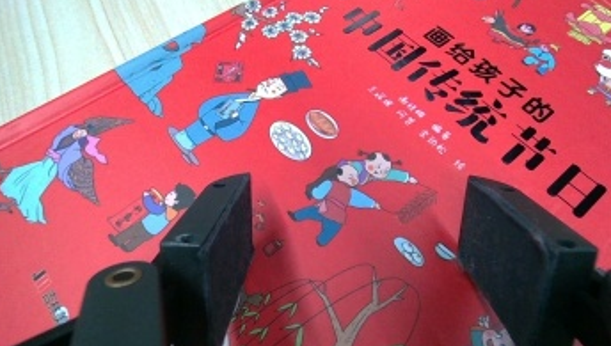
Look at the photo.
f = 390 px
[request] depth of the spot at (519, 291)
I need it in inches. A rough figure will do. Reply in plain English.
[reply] The estimated depth of the spot at (519, 291) from the camera is 3 in.
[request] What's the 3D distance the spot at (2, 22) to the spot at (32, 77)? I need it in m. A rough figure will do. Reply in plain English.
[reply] Between the spot at (2, 22) and the spot at (32, 77), the distance is 0.04 m.
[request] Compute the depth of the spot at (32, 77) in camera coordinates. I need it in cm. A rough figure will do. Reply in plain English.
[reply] Relative to the camera, the spot at (32, 77) sits at a depth of 15 cm.
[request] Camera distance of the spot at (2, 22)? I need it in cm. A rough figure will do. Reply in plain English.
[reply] The camera sees the spot at (2, 22) at a depth of 16 cm.
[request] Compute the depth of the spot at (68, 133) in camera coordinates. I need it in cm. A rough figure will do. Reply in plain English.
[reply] The estimated depth of the spot at (68, 133) from the camera is 13 cm.
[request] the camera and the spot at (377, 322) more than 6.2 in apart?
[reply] no
